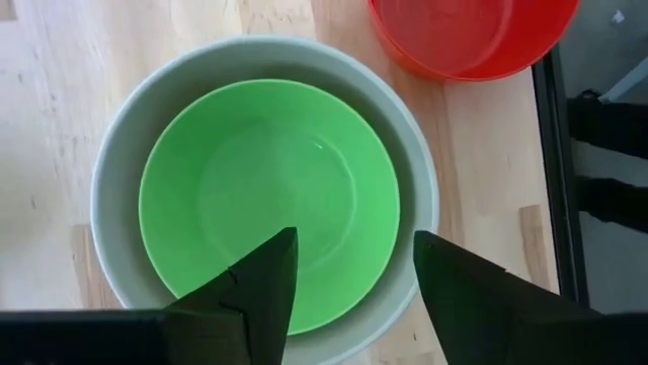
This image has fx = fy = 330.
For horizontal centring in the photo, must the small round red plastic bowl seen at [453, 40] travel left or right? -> left
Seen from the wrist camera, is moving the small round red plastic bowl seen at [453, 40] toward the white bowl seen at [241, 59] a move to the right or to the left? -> left
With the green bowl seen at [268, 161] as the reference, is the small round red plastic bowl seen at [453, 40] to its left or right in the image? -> right
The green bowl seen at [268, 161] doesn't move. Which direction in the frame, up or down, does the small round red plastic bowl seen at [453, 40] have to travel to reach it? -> down
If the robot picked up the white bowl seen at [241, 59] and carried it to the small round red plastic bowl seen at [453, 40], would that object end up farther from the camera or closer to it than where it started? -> farther
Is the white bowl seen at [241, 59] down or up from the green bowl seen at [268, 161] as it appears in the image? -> up
